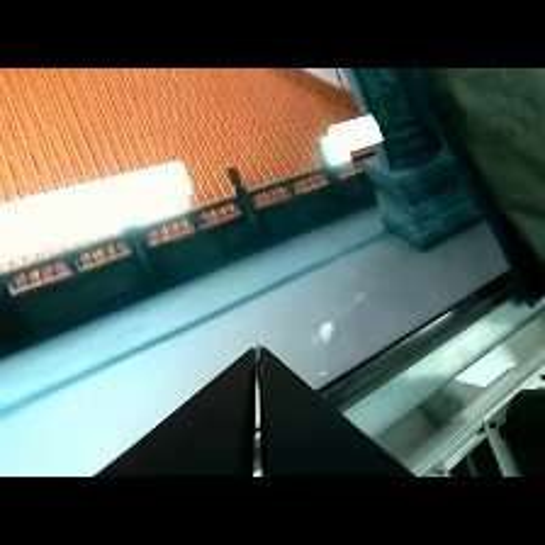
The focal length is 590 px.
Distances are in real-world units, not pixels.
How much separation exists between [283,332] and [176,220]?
155 mm

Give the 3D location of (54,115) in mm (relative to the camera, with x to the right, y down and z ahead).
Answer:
(-166, -139, 488)

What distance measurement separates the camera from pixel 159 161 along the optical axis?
0.536 metres

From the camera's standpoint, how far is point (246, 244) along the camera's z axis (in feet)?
1.897

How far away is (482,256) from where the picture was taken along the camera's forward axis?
0.766m

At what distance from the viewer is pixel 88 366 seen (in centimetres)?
48.1

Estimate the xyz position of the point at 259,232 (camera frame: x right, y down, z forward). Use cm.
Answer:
(0.5, -5.0, 58.6)

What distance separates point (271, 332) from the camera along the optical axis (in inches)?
22.81

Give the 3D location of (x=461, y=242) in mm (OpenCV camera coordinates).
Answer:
(265, -51, 747)

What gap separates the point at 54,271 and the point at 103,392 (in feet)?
0.353

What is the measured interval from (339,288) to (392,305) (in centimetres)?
8.4

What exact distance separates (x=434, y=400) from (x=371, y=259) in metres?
0.179

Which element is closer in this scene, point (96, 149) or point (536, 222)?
point (96, 149)

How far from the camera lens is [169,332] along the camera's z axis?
0.523 meters

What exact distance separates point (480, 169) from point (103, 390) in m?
0.546

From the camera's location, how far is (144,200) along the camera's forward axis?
52.3 centimetres

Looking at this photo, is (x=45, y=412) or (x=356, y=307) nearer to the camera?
(x=45, y=412)

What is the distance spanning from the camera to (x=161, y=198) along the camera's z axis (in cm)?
53.2

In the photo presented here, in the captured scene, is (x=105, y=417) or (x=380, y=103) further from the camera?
(x=380, y=103)

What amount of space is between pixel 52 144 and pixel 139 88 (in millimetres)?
102

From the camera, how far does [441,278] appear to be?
0.721 metres
